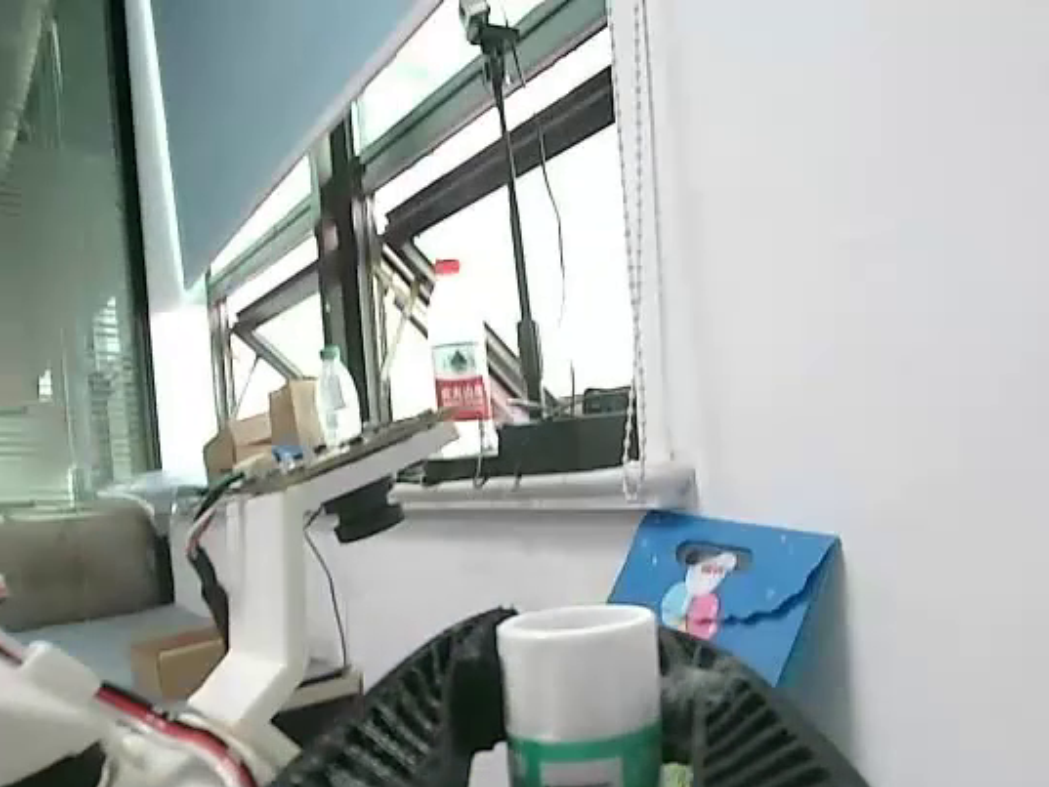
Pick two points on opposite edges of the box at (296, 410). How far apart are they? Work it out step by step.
Actual span ≈ 10.7 cm
Opposite edges: (296, 379), (296, 444)
Span in the image = 444 - 379 = 65 px
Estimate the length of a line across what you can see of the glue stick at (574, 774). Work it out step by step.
Actual span ≈ 1.8 cm
Opposite edges: (513, 778), (659, 769)
Span in the image = √((659 - 513)² + (778 - 769)²) = 146 px
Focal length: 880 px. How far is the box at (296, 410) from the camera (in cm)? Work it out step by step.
Distance = focal length × actual span / span in the image = 880 × 10.7 / 65 = 144.9 cm
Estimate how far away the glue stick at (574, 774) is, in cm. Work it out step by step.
Distance = focal length × actual span / span in the image = 880 × 1.8 / 146 = 10.8 cm
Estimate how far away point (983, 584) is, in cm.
50.7
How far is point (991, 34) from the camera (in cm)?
48.6
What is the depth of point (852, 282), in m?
0.564
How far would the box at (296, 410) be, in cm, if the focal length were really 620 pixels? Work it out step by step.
Distance = focal length × actual span / span in the image = 620 × 10.7 / 65 = 102.1 cm
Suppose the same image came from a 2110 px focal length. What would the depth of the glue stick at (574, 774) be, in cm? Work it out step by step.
Distance = focal length × actual span / span in the image = 2110 × 1.8 / 146 = 26.0 cm
